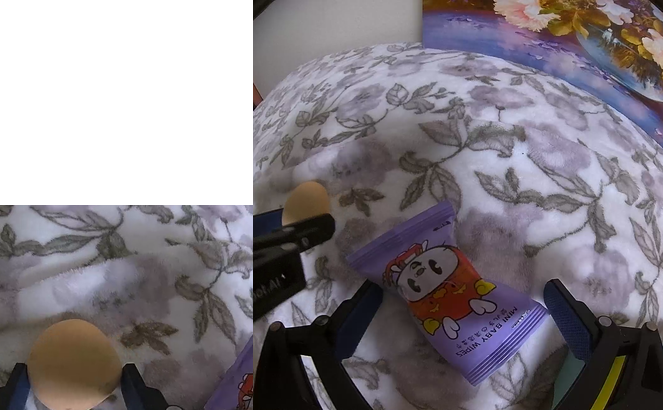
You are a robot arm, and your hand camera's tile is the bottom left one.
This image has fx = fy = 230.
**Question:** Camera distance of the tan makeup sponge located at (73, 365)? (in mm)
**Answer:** The camera is separated from the tan makeup sponge located at (73, 365) by 110 mm.

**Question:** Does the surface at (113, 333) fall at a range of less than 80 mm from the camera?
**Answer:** No.

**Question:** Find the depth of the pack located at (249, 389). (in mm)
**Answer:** The pack located at (249, 389) is at a depth of 118 mm.

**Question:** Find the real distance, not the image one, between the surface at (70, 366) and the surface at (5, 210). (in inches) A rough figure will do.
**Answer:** The actual distance between the surface at (70, 366) and the surface at (5, 210) is close to 5 in.

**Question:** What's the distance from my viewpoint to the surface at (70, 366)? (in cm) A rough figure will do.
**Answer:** Relative to the camera, the surface at (70, 366) sits at a depth of 11 cm.

